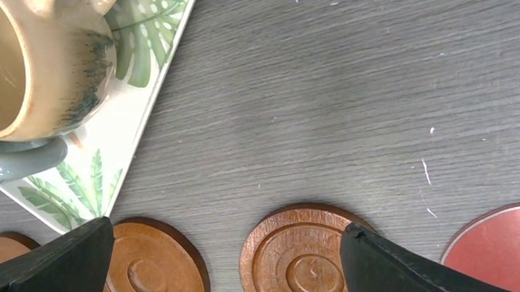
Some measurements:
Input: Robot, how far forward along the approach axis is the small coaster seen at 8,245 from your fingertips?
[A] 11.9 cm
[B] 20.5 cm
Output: [A] 11.9 cm
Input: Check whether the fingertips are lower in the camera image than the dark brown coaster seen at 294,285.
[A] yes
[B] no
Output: [B] no
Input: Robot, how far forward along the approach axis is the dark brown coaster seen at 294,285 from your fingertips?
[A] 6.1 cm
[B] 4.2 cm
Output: [B] 4.2 cm
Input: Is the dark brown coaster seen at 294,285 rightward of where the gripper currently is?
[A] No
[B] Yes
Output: [B] Yes
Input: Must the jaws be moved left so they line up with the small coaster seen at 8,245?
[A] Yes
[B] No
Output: [A] Yes
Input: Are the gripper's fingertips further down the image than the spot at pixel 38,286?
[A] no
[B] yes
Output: [A] no
